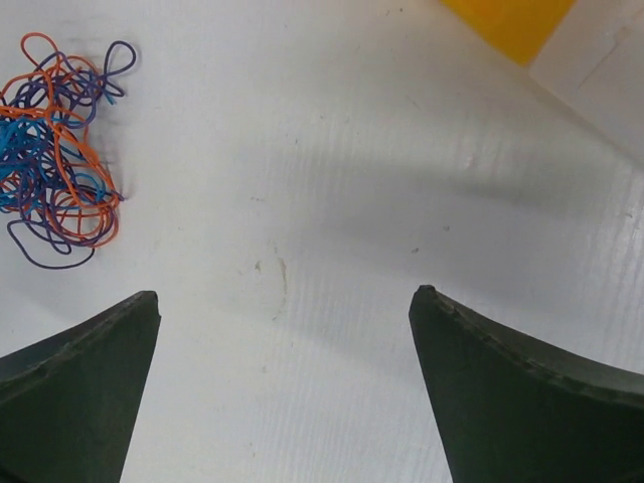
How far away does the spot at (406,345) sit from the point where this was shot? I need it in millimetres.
206 millimetres.

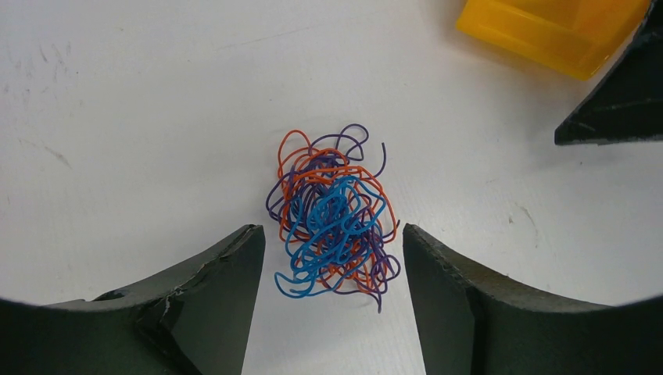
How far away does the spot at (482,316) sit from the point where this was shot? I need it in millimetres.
69 millimetres.

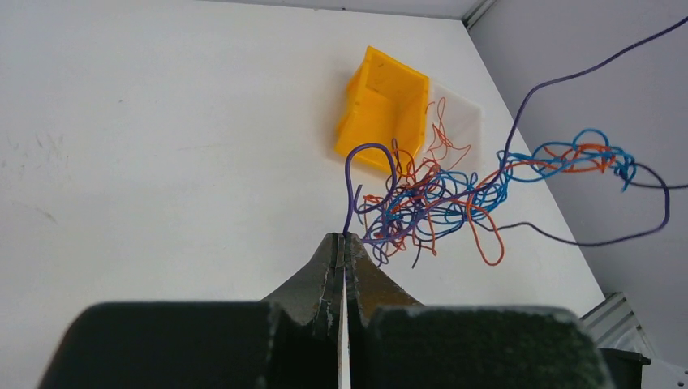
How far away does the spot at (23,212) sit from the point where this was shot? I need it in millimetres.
368 millimetres.

